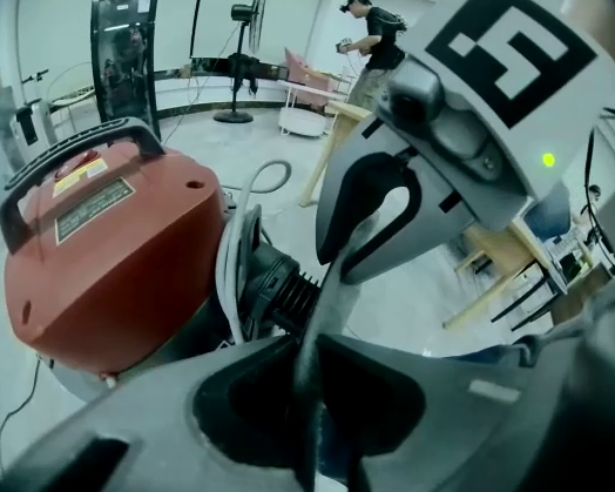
Question: For pixel 335,95 and pixel 180,179, how much farther from the camera is the first in cm?
Answer: 109.3 cm.

Question: In three-dimensional space, how far apart are pixel 275,196 and pixel 411,316 in cm?
Answer: 80.0 cm.

Question: Of the two, pixel 275,196 and pixel 324,143, which is closest to the camera?
Answer: Pixel 275,196.

